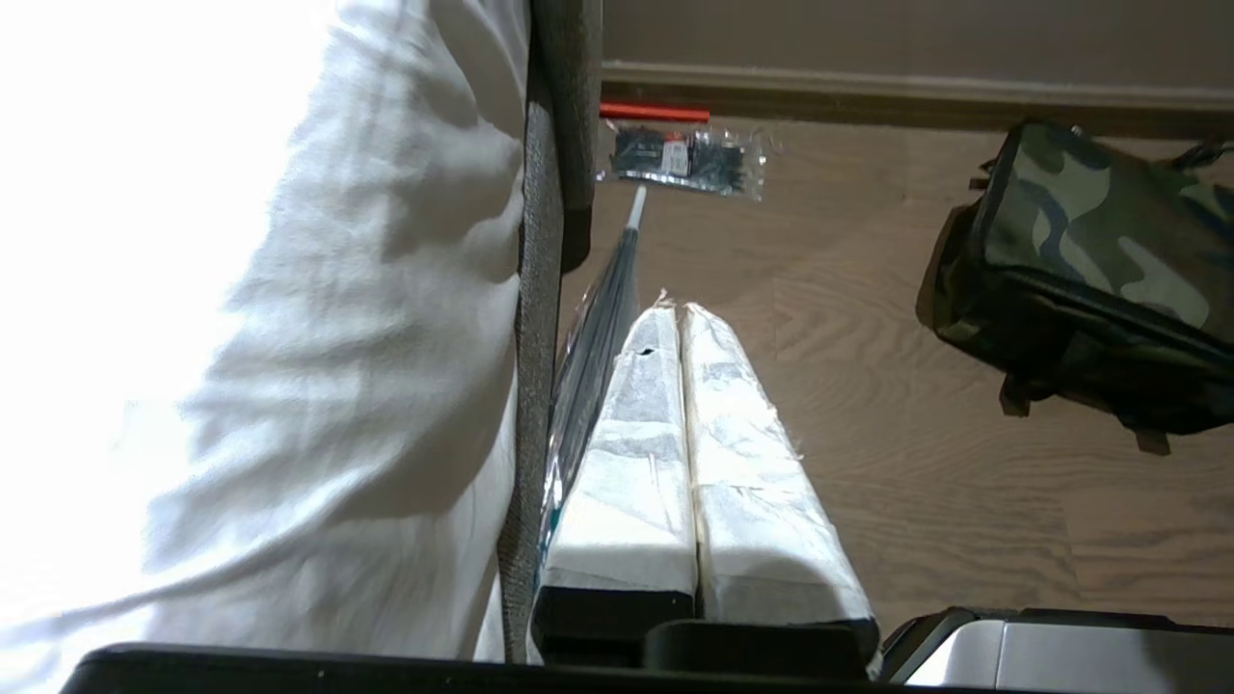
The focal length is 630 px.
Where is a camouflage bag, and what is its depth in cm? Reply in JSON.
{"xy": [1086, 276], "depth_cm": 60.8}
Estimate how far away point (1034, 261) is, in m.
0.62
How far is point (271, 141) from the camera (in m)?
0.17
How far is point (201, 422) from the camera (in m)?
0.14
